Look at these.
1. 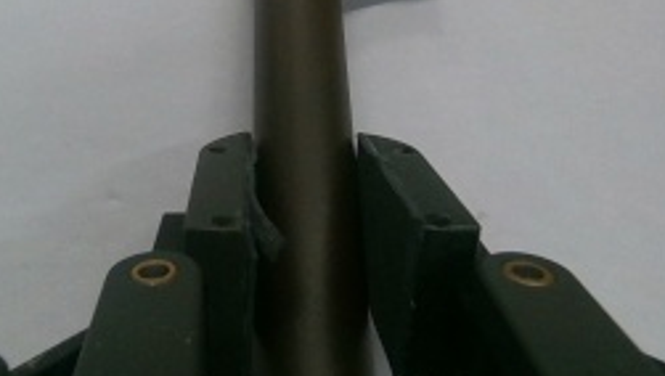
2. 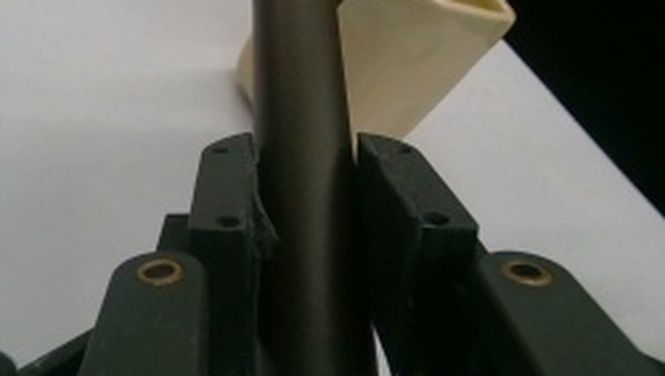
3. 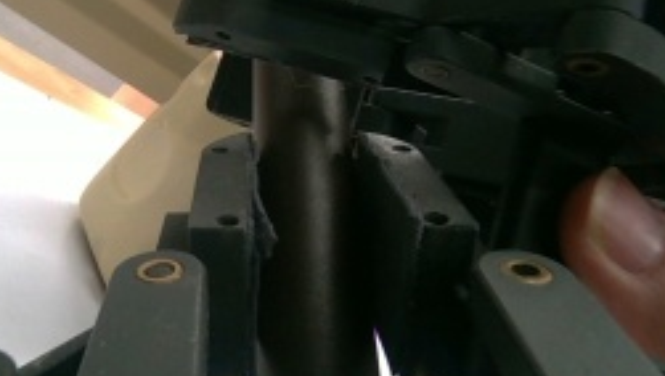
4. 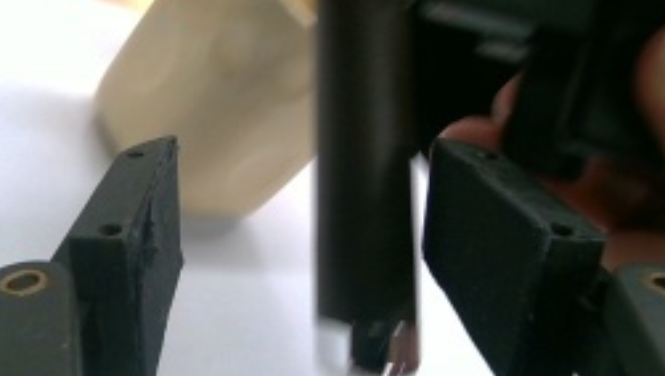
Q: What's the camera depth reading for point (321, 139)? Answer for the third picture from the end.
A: 9.3 centimeters
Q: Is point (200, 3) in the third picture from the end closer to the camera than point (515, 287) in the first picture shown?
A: no
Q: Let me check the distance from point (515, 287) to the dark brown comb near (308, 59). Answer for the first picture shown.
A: 5.3 centimeters
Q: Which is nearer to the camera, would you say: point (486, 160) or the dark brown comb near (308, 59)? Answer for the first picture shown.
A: the dark brown comb near (308, 59)
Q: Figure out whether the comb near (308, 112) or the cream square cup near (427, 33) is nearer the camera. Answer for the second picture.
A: the comb
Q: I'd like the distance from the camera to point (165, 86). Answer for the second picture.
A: 28.4 centimeters
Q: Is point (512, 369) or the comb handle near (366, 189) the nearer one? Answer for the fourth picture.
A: point (512, 369)
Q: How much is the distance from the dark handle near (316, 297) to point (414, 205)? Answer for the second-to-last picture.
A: 2.0 centimeters
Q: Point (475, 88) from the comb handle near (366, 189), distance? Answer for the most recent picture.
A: 6.6 centimeters
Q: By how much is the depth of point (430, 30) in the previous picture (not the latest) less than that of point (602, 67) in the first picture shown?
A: 6.9 centimeters
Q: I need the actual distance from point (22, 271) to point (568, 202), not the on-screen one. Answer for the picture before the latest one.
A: 20.1 centimeters
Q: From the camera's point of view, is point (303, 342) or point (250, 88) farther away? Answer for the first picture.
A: point (250, 88)
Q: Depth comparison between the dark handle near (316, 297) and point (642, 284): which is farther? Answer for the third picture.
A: point (642, 284)
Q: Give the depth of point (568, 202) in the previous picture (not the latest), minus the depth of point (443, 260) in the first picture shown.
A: 2.9 centimeters
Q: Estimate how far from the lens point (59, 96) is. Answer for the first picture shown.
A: 11.5 centimeters
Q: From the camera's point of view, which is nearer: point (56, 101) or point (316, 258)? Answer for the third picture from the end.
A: point (316, 258)
